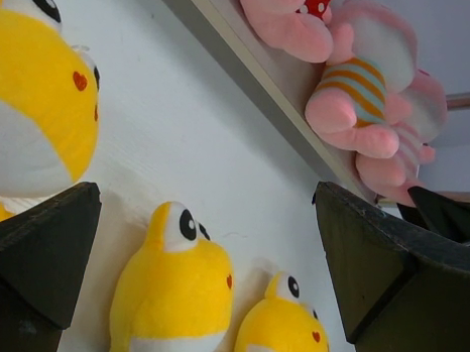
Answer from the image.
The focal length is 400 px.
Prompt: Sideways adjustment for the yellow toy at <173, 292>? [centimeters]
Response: left by 2.6

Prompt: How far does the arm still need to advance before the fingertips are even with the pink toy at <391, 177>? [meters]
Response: 0.171

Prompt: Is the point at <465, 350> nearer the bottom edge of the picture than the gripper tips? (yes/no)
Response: Yes.

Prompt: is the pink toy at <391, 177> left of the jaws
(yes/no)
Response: No.

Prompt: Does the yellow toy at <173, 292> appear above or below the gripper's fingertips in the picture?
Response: Below.

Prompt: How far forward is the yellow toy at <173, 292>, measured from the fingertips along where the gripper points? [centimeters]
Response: 0.8

